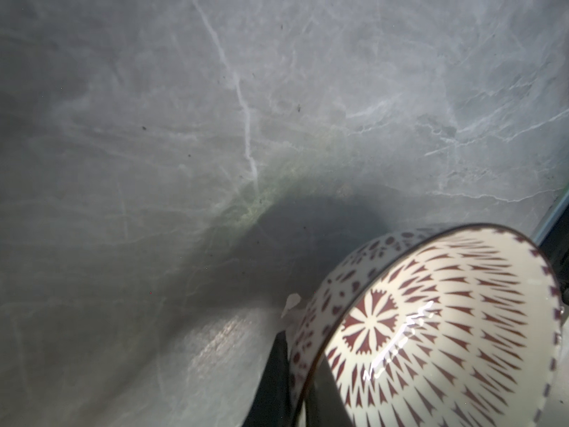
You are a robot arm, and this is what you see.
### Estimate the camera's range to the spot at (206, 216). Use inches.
~4.1 in

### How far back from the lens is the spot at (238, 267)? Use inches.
~4.4 in

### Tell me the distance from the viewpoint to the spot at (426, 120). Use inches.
~5.2 in

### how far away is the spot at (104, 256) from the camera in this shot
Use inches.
~3.8 in

